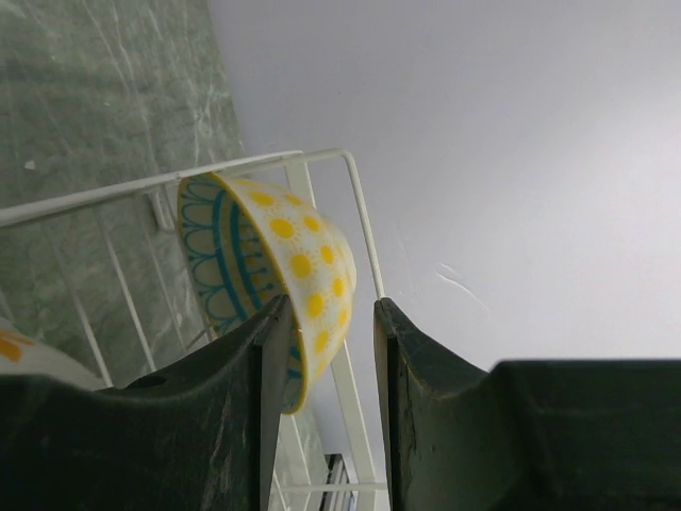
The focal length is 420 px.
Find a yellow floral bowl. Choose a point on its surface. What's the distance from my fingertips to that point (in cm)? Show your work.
Where the fingertips would meet: pixel (339, 299), depth ~ 14.9 cm
Yellow floral bowl: pixel (253, 263), depth ~ 20.7 cm
Forward = object depth - fingertip depth = 20.7 - 14.9 = 5.8 cm
Right of the fingertips ~ -4.4 cm
Down from the fingertips ~ -1.1 cm
Distance = sqrt(forward**2 + right**2 + down**2) = sqrt(5.8**2 + (-4.4)**2 + (-1.1)**2) = 7.4 cm
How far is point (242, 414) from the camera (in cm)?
8.6
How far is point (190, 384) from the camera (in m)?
0.073
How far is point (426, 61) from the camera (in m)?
0.445
